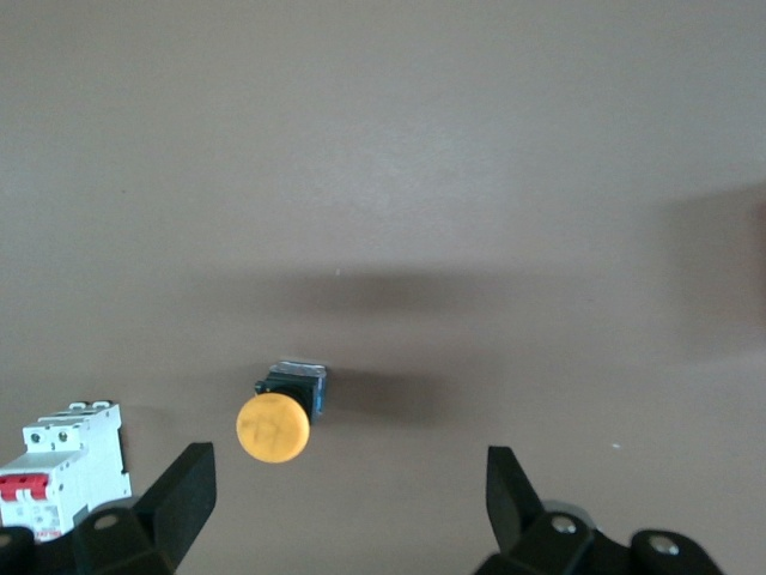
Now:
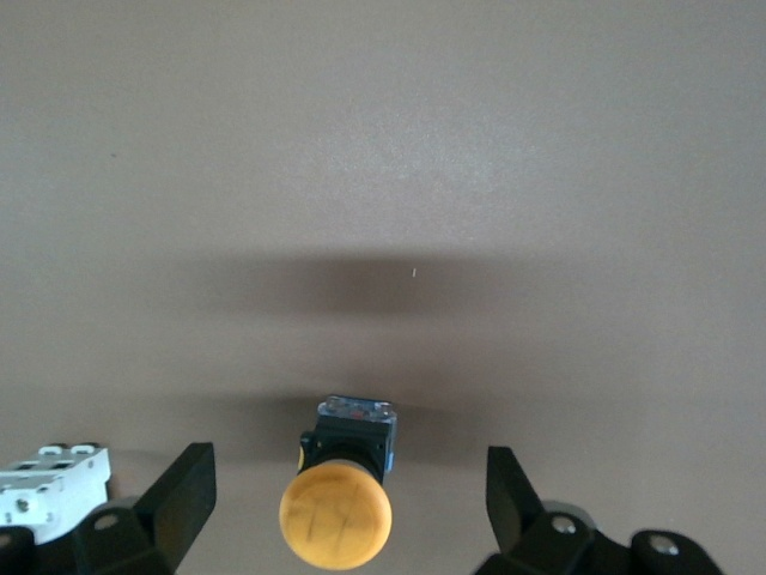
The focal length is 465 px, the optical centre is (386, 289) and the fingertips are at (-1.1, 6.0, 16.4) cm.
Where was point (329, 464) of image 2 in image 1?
[269, 394]
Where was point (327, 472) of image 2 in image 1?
[266, 398]
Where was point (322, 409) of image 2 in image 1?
[273, 368]
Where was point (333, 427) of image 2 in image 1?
[279, 379]
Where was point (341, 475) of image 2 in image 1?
[275, 399]
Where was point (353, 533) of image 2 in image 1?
[283, 437]
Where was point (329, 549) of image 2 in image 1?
[268, 447]
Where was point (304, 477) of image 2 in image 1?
[251, 401]
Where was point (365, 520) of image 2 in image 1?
[290, 428]
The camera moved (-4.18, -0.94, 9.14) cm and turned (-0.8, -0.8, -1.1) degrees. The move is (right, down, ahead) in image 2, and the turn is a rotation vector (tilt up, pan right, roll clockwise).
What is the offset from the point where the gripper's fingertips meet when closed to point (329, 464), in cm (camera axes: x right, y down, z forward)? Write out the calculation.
Same point in image 1: (269, 394)
Lens distortion: small
Corrected for the turn = (269, 394) rotated by (0.8, 0.8, 1.1) degrees = (274, 385)
Parallax in y = 385 − 464 = -79 px
Pixels from centre = 385 − 289 = 96 px
Depth = (focal length × move down − pixels from centre × move ahead) / parallax = (465 × (-0.94) − 96 × 9.14) / (-79) = (-437.1 − 877.44) / (-79) = -1314.54 / (-79) = 16.6 cm
Right of the camera = (x − centre x) × depth / focal length = (329 − 386) × 16.6 / 465 = -2.0 cm
Down from the camera = (y − centre y) × depth / focal length = (464 − 289) × 16.6 / 465 = 6.2 cm
From the fingertips = (right, down, depth) − fingertips = (-2.0, 6.2, 16.6) − (-1.1, 6.0, 16.4) = (-0.9, 0.2, 0.2) cm
Between the fingers? yes
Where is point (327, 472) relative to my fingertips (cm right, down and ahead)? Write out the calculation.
Same point in image 1: (266, 398)
Lens distortion: small
Corrected for the turn = (266, 398) rotated by (0.8, 0.8, 1.1) degrees = (271, 389)
Parallax in y = 389 − 472 = -83 px
Pixels from centre = 389 − 289 = 100 px
Depth = (focal length × move down − pixels from centre × move ahead) / parallax = (465 × (-0.94) − 100 × 9.14) / (-83) = (-437.1 − 914) / (-83) = -1351.1 / (-83) = 16.3 cm
Right of the camera = (x − centre x) × depth / focal length = (327 − 386) × 16.3 / 465 = -2.1 cm
Down from the camera = (y − centre y) × depth / focal length = (472 − 289) × 16.3 / 465 = 6.4 cm
From the fingertips = (right, down, depth) − fingertips = (-2.1, 6.4, 16.3) − (-1.1, 6.0, 16.4) = (-1.0, 0.4, -0.1) cm
Between the fingers? yes
